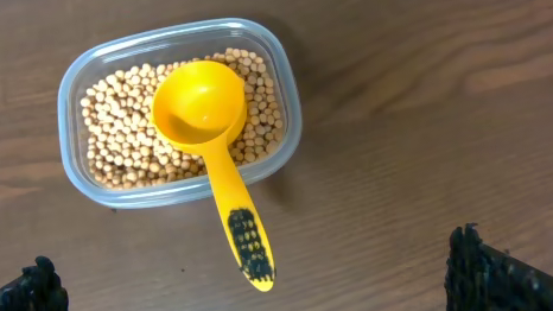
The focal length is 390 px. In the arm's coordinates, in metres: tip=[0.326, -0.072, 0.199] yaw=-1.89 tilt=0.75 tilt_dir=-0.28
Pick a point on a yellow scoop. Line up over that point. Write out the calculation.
Yellow scoop: pixel (215, 154)
Spot straight below the gripper: (249, 280)
Gap right in the picture ≈ -0.021 m
Gap up in the picture ≈ 0.074 m
Picture right, in the arm's axes = (cos(yaw), sin(yaw)) = (cos(-1.89), sin(-1.89)) = (-0.314, -0.949)
Picture up, in the arm's axes = (-sin(yaw), cos(yaw)) = (0.949, -0.314)
Move = gap right * picture right + gap up * picture up = -0.021 * (-0.314, -0.949) + 0.074 * (0.949, -0.314) = (0.077, -0.003) m
Target = tip + move = (0.326, -0.072) + (0.077, -0.003) = (0.403, -0.075) m
Distance to move = sqrt(0.077^2 + (-0.003)^2) = 0.077 m
Already lined up (within 0.02 m)? 0.077 >= 0.02, so no
